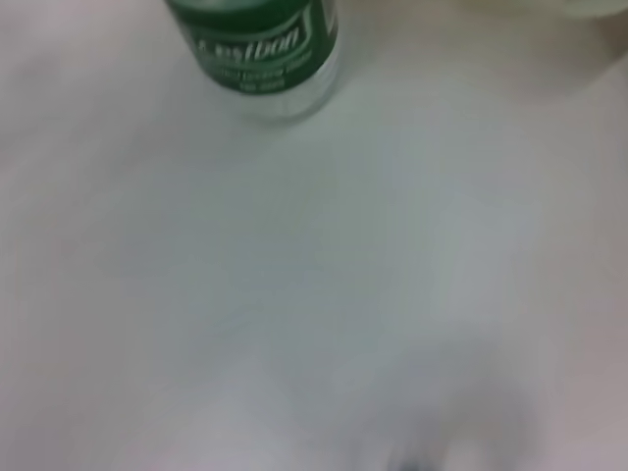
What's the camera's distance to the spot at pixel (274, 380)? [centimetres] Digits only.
22.8
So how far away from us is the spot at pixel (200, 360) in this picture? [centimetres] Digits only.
23.3
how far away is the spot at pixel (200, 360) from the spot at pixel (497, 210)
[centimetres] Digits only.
13.2
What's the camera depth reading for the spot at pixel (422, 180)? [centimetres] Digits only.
24.7
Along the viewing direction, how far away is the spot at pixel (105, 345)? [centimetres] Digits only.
23.9
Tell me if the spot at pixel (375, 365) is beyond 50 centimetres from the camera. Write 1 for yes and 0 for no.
0
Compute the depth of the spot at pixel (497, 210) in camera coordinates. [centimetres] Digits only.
24.0
